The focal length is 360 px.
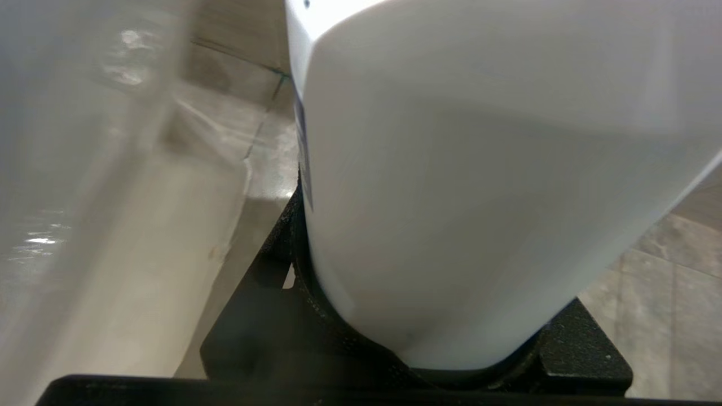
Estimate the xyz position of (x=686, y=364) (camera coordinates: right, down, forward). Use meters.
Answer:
(0.401, 0.200, 0.433)

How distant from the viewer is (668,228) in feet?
1.613

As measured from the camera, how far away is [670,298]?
45.5 centimetres

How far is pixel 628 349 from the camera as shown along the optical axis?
428 millimetres

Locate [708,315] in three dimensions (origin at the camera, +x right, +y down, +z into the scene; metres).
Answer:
(0.453, 0.148, 0.459)

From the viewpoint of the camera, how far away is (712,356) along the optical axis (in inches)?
17.48

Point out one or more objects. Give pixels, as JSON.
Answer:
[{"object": "bottle", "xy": [451, 197]}]

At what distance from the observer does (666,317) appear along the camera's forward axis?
44.7 cm

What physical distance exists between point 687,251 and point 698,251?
0.017m

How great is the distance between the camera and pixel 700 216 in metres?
0.497

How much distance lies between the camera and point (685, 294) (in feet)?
1.510

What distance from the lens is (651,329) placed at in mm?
440
